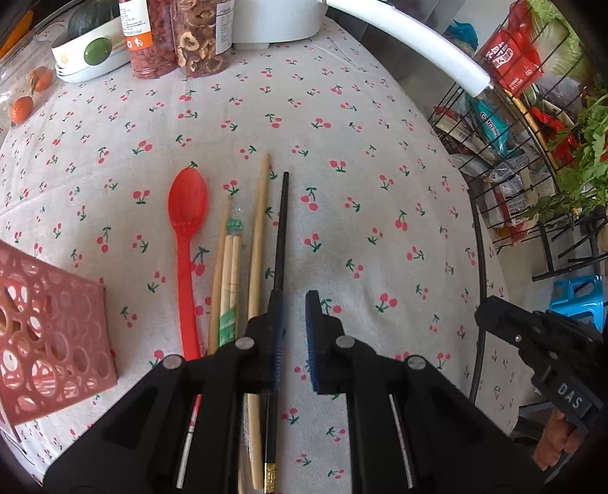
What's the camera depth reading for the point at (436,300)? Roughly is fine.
0.16 m.

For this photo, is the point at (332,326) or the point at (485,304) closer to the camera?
The point at (332,326).

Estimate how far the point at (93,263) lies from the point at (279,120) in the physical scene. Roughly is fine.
0.18 m.

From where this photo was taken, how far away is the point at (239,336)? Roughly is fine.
0.12 m.

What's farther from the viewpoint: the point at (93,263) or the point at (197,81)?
The point at (197,81).

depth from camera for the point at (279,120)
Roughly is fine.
0.18 m.

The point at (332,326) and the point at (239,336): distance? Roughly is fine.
0.06 m.

